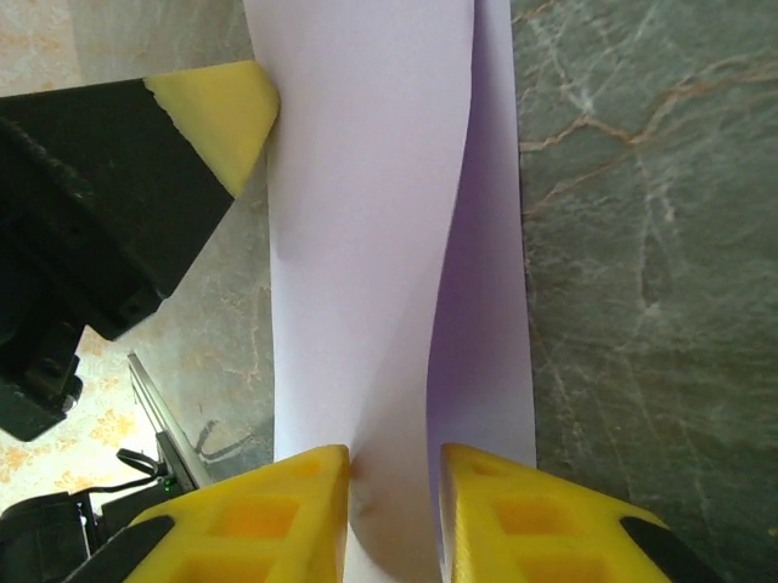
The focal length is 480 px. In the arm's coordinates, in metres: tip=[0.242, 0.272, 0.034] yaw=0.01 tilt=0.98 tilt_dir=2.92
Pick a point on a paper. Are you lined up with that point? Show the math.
Paper: pixel (373, 78)
Spot straight below the gripper: (424, 454)
Gap right in the image ≈ -0.028 m
Gap up in the image ≈ 0.075 m
Image right, in the arm's axes = (cos(yaw), sin(yaw)) = (cos(0.01), sin(0.01)) = (1.000, 0.010)
Image up, in the arm's axes = (-sin(yaw), cos(yaw)) = (-0.010, 1.000)
Move = gap right · image right + gap up · image up = -0.028 · (1.000, 0.010) + 0.075 · (-0.010, 1.000) = (-0.029, 0.075) m
Goal = tip + move = (0.242, 0.272) + (-0.029, 0.075) = (0.213, 0.347) m
Length of the move = √((-0.029)² + 0.075²) = 0.080 m
Lined up (within 0.02 m)? 0.080 ≥ 0.02, so no
